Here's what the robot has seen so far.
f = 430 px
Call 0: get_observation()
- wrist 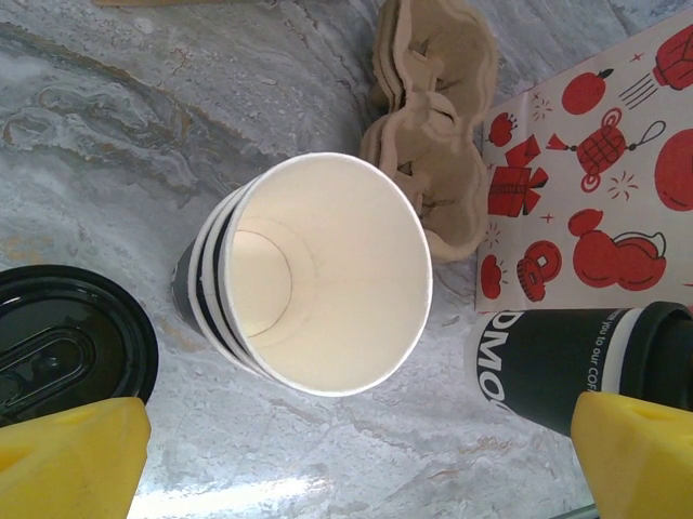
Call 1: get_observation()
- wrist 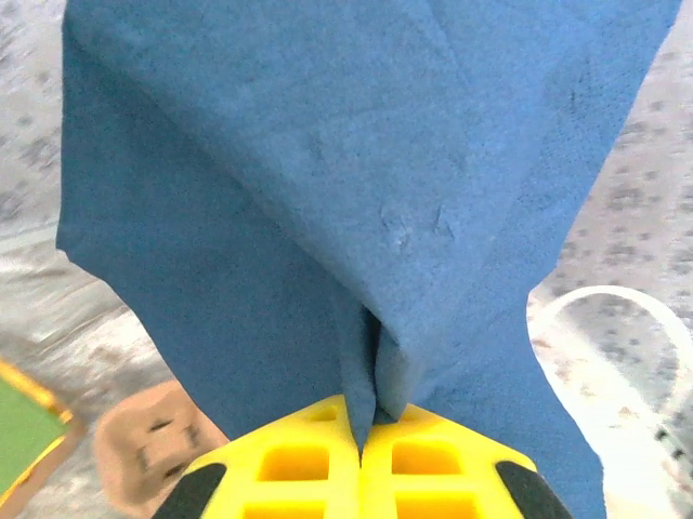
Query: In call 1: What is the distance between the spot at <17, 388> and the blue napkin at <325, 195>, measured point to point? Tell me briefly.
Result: Just about 17.9 inches.
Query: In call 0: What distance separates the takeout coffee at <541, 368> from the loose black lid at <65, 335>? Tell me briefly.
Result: Around 9.5 inches, point to point.
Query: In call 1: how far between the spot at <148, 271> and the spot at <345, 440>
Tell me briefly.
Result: Approximately 2.3 inches.
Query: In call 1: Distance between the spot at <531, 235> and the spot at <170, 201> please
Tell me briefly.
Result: approx 2.8 inches
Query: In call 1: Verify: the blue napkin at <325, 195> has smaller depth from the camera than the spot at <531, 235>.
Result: Yes
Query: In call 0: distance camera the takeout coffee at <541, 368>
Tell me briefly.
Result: Approximately 9.1 inches.
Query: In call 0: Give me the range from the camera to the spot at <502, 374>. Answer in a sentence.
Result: I'd estimate 10.0 inches.
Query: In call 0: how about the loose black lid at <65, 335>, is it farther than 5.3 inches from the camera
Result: Yes
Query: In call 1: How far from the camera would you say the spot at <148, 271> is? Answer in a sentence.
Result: I'd say 3.7 inches.
